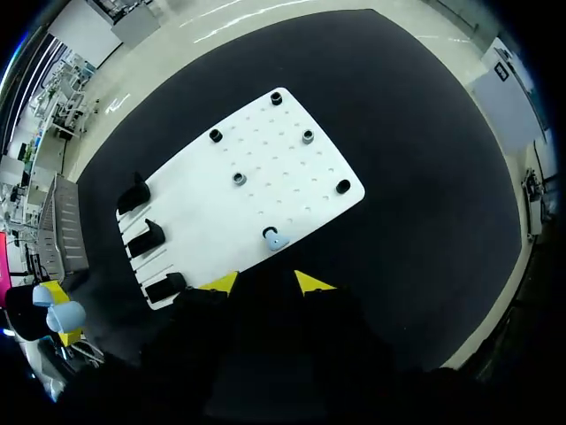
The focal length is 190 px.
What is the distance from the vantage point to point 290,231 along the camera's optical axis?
17.4 cm

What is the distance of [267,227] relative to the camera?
17.8 centimetres

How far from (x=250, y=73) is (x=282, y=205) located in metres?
0.19

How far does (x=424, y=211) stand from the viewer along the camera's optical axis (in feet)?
0.51

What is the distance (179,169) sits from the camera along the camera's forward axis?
202 millimetres

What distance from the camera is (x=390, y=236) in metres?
0.16

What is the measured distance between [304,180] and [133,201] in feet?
0.67

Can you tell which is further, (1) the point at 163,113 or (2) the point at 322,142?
(1) the point at 163,113

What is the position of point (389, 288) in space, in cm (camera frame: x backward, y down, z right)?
(-15.2, 8.4, 12.1)

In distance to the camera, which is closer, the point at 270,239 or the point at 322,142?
the point at 270,239

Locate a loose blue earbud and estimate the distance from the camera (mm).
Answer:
[275, 240], 160 mm

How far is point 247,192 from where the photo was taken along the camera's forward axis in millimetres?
185

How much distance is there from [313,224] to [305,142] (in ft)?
0.27

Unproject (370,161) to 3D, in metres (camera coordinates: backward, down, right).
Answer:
(-0.173, -0.047, 0.103)

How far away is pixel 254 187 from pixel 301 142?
6.6cm

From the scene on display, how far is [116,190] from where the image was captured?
0.23 metres

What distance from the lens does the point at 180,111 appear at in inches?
8.72
